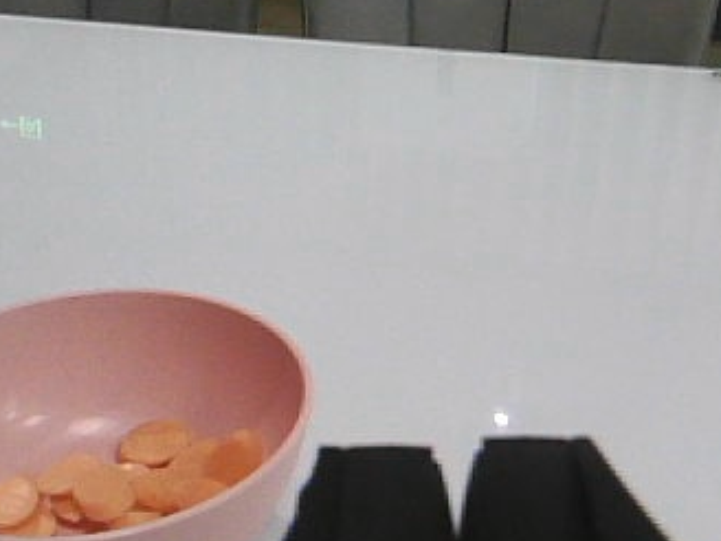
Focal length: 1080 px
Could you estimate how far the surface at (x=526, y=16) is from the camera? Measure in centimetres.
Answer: Its depth is about 130.8 cm.
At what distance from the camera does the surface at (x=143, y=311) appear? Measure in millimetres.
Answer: About 402 mm from the camera.
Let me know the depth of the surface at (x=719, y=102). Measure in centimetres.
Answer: 79.7 cm.
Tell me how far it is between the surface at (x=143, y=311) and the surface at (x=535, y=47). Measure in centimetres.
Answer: Just about 99.6 cm.
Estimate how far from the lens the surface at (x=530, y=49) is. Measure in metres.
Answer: About 1.313 m from the camera.
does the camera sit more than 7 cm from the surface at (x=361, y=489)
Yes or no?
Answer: yes
